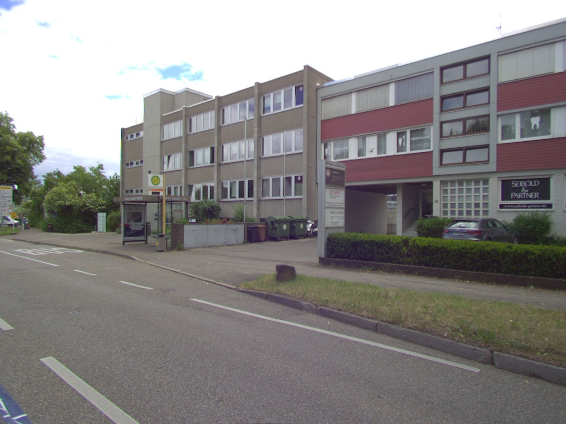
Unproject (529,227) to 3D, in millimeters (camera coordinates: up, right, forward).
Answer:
(-697, 11310, 16605)

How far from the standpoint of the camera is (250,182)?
34.4 metres

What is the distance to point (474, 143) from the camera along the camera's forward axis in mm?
20823

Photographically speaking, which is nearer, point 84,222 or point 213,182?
point 213,182

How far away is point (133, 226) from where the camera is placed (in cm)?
1879

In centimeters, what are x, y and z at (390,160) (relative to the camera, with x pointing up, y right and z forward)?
(306, 660, 2202)

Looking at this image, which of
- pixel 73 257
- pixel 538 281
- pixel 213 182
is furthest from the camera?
pixel 213 182

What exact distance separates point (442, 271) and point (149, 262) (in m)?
9.03

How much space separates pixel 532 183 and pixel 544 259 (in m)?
12.4

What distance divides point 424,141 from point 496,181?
4466 millimetres

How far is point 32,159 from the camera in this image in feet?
149

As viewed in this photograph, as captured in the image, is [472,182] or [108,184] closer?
[472,182]

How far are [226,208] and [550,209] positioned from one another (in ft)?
72.7

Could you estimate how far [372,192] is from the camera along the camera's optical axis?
1251 inches

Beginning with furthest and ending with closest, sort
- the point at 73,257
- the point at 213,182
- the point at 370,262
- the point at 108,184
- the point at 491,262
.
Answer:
the point at 108,184
the point at 213,182
the point at 73,257
the point at 370,262
the point at 491,262

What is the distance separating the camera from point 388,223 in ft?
116

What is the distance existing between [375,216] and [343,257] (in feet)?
74.4

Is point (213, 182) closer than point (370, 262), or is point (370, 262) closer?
point (370, 262)

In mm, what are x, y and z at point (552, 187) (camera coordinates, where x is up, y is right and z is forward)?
(1136, 12842, 17285)

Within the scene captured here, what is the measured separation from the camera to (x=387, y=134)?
2231 cm

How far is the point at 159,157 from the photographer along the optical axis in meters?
37.1

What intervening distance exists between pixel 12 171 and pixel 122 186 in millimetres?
15705

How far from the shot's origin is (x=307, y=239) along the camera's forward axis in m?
19.3
